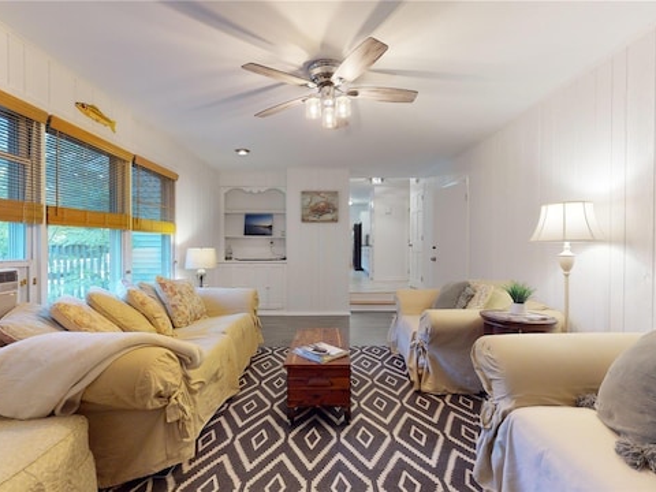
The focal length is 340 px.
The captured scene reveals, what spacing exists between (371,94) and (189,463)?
2405 mm

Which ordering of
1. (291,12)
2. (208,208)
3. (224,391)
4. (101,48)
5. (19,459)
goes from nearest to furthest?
(19,459), (291,12), (101,48), (224,391), (208,208)

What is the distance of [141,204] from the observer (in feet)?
11.2

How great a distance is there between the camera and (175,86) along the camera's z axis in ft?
8.37

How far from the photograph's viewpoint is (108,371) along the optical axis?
150 centimetres

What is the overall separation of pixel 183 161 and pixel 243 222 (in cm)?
177

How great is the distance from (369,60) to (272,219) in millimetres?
4328

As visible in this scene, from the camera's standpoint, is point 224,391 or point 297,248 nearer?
point 224,391

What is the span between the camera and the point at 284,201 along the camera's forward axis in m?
5.88

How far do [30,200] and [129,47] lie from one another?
1.08m

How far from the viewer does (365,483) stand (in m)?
1.72

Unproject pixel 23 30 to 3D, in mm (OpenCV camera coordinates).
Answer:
(-1670, -1183, 1906)

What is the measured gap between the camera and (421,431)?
2.18 meters

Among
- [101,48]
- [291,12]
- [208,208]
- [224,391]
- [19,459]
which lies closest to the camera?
[19,459]

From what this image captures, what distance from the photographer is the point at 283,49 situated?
6.65 feet

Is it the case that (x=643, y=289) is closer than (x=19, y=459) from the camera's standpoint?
No

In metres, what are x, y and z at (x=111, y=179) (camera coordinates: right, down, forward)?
(-1.83, -0.56, 2.92)

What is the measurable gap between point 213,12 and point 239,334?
2.26 meters

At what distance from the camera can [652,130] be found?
183cm

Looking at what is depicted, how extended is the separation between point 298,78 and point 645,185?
206 centimetres

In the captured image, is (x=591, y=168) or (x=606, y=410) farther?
(x=591, y=168)

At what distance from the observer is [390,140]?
3.86 metres

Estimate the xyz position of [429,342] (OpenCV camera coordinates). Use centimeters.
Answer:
(77, 73, 260)
